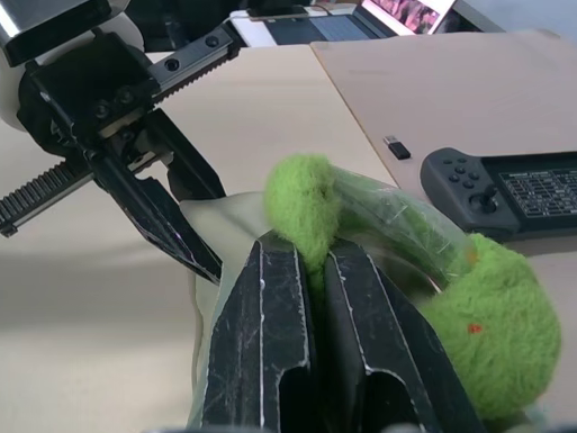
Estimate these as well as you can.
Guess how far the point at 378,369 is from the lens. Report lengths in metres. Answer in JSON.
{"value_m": 0.059}
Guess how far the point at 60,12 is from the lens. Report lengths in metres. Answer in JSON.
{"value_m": 0.110}
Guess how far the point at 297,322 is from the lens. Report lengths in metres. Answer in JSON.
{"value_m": 0.064}
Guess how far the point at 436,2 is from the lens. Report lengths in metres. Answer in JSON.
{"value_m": 0.937}
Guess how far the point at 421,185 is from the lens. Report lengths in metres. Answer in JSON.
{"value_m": 0.397}
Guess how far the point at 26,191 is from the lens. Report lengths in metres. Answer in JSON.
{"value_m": 0.170}
